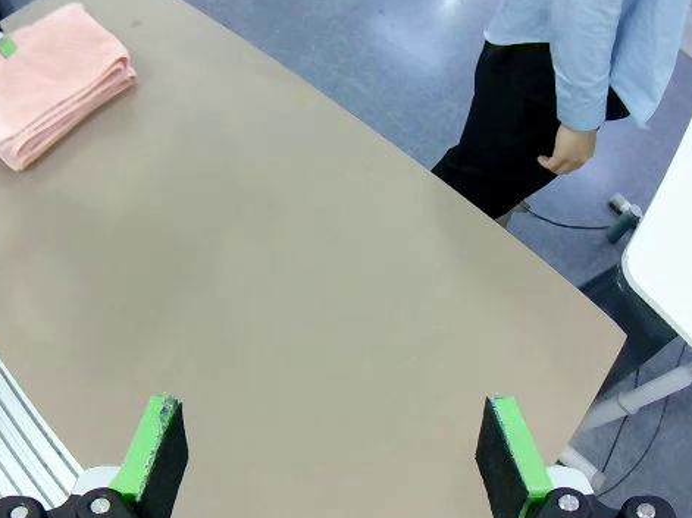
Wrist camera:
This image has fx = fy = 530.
**Question:** Is the table @ column 287, row 267 in excess of 32 centimetres from the lens?
**Answer:** Yes

**Question:** Please tell me the depth of the person @ column 579, row 31 as seen from the camera.
**Answer:** About 61.8 centimetres from the camera.

**Question:** Looking at this photo, is the point at column 492, row 118 farther from the camera than the point at column 457, row 259?
**Answer:** Yes

